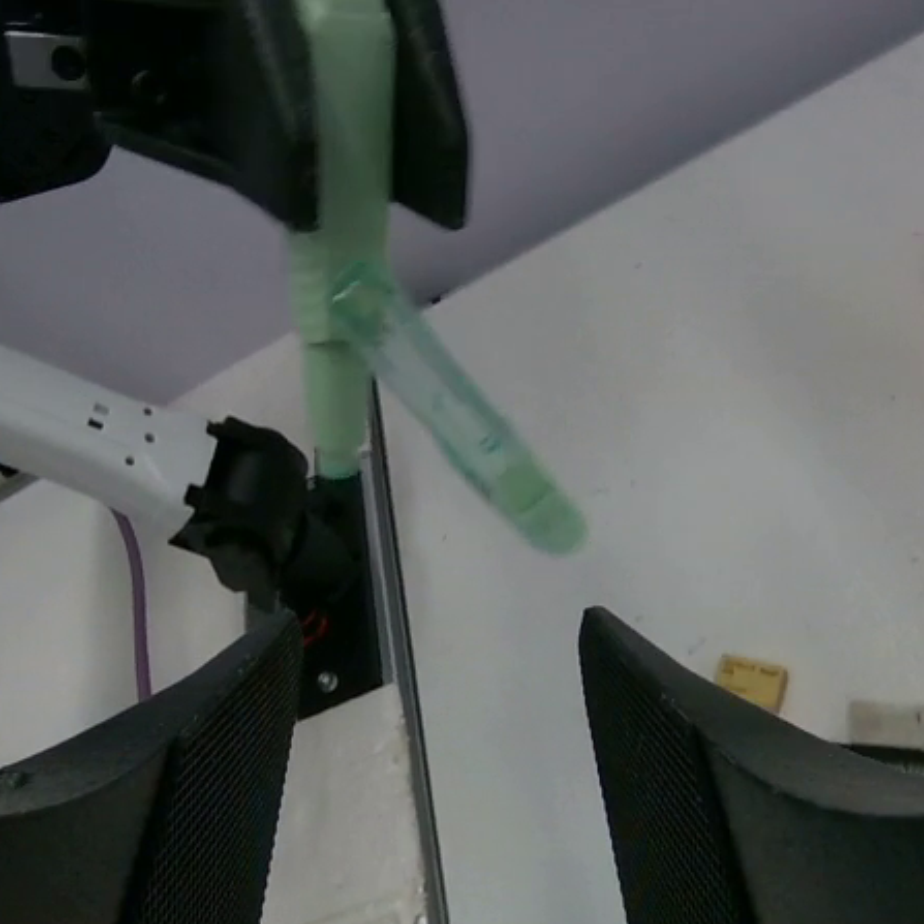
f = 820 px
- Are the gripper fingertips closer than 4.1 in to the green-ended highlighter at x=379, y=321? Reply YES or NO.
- YES.
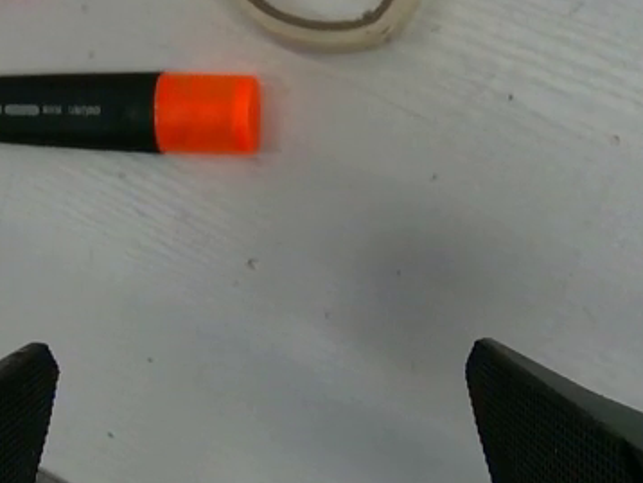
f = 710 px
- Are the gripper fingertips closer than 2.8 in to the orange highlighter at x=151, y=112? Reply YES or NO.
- NO.
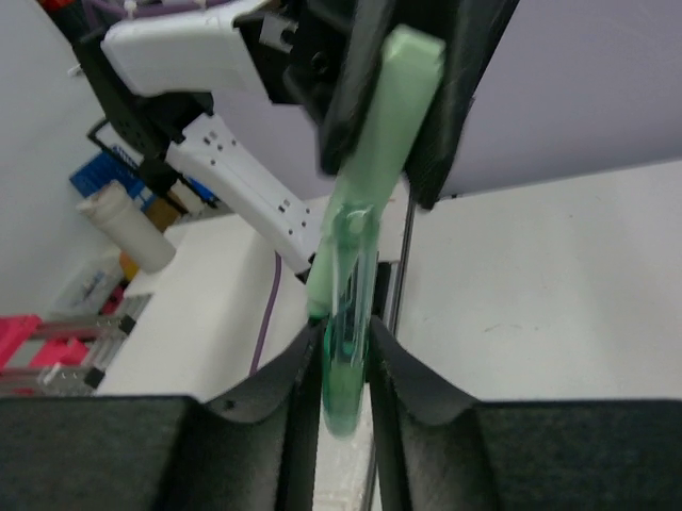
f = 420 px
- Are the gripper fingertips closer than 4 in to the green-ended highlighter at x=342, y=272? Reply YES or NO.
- YES.
